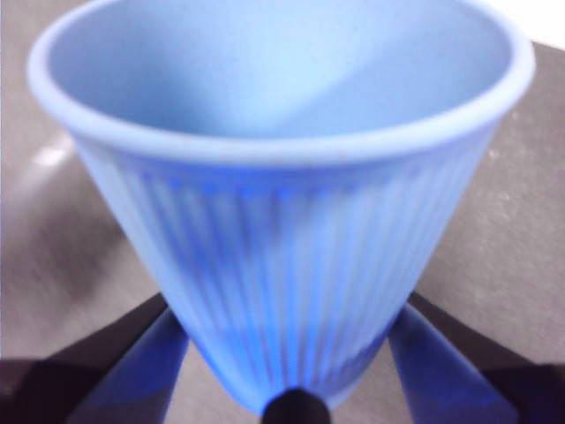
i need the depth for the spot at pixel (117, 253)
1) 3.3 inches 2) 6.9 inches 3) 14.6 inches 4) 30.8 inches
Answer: 3
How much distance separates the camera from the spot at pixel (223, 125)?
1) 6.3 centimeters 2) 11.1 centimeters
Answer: 2
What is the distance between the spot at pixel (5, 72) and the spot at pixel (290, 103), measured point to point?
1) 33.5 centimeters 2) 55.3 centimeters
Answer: 2
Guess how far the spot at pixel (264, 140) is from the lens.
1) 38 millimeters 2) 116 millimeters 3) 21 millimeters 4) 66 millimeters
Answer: 2
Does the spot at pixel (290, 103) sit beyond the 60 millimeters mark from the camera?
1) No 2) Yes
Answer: 2
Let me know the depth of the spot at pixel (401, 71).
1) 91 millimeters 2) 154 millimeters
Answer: 1
